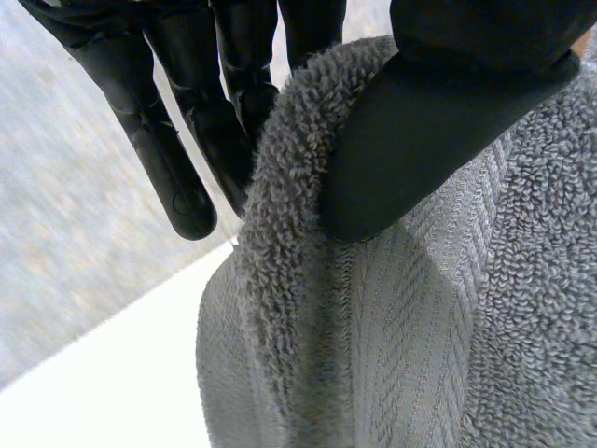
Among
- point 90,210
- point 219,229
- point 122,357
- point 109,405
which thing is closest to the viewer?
point 109,405

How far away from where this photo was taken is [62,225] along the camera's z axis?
61.2 cm

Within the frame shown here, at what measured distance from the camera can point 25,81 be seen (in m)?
0.56

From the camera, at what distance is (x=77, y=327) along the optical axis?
2.097 feet

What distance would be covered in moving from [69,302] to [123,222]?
164 mm

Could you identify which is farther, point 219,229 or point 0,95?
point 219,229

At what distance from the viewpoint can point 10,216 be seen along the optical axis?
57.5 centimetres

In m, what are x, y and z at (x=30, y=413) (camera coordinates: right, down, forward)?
(-0.363, 0.252, 0.490)

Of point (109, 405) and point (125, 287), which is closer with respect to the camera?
point (109, 405)

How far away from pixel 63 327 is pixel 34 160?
28.5 cm

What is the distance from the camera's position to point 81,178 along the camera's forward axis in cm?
61.7

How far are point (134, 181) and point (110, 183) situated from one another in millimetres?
40

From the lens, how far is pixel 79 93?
1.949ft

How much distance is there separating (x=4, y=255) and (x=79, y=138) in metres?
0.22

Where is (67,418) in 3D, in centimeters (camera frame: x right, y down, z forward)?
(-28.3, 23.4, 44.3)

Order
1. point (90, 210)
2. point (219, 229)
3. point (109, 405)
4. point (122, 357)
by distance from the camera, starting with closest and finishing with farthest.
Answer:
point (109, 405)
point (122, 357)
point (90, 210)
point (219, 229)

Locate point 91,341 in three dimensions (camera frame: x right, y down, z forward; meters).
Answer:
(-0.351, 0.193, 0.614)

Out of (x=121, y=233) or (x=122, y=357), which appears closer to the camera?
(x=122, y=357)

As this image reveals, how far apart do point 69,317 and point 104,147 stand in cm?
30.3

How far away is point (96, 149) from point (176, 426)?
47.8cm

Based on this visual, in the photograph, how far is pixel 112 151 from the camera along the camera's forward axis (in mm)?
634

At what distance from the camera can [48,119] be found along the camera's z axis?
0.58 meters

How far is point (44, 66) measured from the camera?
1.868 ft
